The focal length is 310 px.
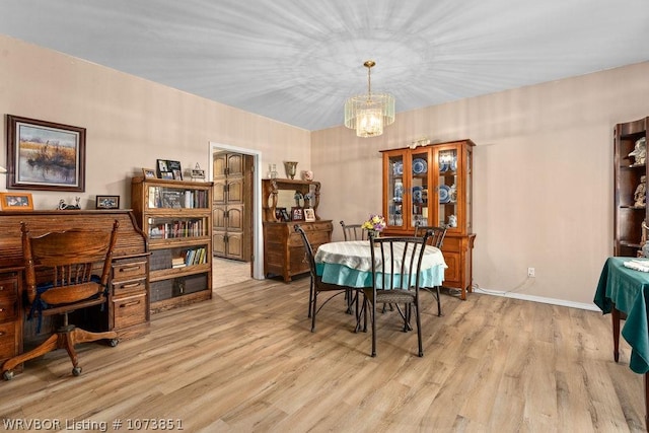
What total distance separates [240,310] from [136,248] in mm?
1262

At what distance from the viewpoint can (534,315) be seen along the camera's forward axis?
3.28 m

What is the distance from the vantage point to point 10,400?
6.10 feet

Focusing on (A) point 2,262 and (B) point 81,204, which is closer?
(A) point 2,262

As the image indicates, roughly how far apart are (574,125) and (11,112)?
5.64m

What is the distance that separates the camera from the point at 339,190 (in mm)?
5578

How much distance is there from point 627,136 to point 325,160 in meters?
4.01

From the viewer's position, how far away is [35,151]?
2863 millimetres

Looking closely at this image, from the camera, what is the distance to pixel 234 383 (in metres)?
2.04

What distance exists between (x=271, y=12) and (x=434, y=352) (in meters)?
2.93

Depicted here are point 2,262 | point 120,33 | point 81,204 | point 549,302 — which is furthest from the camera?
point 549,302

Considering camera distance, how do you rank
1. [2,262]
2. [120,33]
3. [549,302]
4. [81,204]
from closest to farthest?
1. [2,262]
2. [120,33]
3. [81,204]
4. [549,302]

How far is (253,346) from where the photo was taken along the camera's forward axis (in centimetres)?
259

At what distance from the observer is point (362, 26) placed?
8.43 ft

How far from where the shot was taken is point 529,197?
3.81 meters

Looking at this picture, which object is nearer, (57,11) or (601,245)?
(57,11)

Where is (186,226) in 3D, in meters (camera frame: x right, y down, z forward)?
(-1.69, 0.12, 3.79)

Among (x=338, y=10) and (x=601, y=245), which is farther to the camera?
(x=601, y=245)

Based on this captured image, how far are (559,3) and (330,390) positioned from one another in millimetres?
3132

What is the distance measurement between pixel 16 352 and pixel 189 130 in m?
2.84

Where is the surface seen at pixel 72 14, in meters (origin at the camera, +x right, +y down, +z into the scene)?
(-1.94, -1.55, 2.39)

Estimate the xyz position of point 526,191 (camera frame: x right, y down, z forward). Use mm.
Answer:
(2490, -312, 3834)

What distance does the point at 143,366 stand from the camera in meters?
2.25
